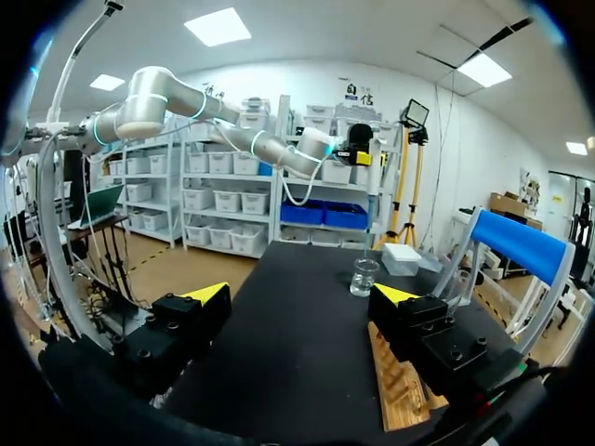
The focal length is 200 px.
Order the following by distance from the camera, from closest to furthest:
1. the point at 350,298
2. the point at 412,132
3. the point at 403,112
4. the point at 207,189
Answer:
the point at 350,298
the point at 403,112
the point at 412,132
the point at 207,189

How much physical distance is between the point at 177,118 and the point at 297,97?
155.1 centimetres

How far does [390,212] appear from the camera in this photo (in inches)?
71.32

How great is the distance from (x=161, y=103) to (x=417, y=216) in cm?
273.9

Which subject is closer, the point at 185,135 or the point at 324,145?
the point at 324,145

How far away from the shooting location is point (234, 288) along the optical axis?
1.608 meters

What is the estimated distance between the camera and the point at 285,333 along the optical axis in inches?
12.71

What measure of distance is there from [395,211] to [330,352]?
66.24 inches

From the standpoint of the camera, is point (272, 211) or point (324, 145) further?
point (272, 211)

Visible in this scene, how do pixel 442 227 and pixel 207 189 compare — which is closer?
pixel 207 189

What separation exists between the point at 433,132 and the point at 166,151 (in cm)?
387.6

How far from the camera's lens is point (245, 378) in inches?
8.32

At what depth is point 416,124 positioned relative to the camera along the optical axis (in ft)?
4.817

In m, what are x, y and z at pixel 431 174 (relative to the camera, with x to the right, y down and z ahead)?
(1.726, -0.578, 2.144)

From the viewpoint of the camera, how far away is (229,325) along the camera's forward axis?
31.8 centimetres

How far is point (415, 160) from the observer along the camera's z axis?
2.126 metres

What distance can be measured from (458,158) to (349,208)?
1.865 m

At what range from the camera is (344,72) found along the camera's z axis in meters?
1.987

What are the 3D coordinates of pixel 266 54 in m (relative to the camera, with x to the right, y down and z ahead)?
(-0.465, -2.154, 1.887)

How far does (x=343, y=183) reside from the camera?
5.856 ft

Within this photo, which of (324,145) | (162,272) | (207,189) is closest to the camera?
(324,145)

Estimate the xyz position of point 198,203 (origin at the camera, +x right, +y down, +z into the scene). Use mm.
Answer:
(-1171, -168, 2011)

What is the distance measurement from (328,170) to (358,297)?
143.4cm
